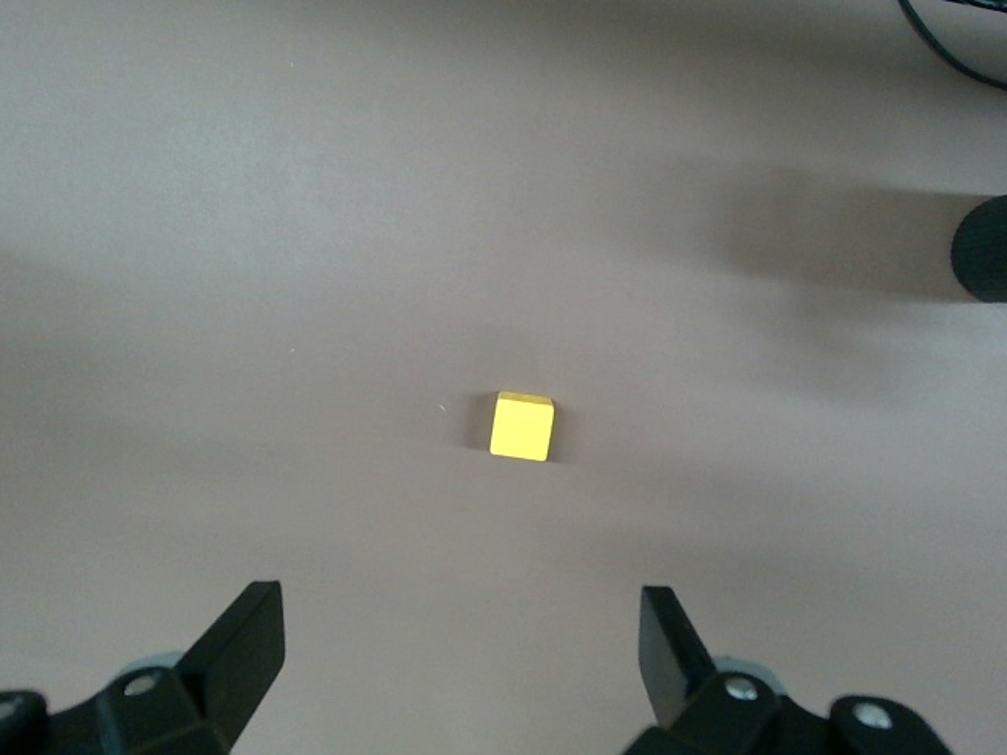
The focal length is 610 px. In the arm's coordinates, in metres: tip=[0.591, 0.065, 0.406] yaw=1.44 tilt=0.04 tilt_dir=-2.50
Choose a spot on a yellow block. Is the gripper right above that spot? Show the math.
Yellow block: at (523, 420)
Going straight down, the gripper lands at: (502, 412)
Gap right in the image ≈ 0.018 m
Gap up in the image ≈ -0.008 m
Image right, in the arm's axes = (cos(yaw), sin(yaw)) = (cos(1.44), sin(1.44)) = (0.130, 0.991)
Image up, in the arm's axes = (-sin(yaw), cos(yaw)) = (-0.991, 0.130)
Move = gap right · image right + gap up · image up = 0.018 · (0.130, 0.991) + (-0.008) · (-0.991, 0.130) = (0.010, 0.017) m
Goal = tip + move = (0.591, 0.065) + (0.010, 0.017) = (0.601, 0.082) m
Length of the move = √(0.010² + 0.017²) = 0.01972 m
Lined up (within 0.02 m)? 0.01972 < 0.02, so yes
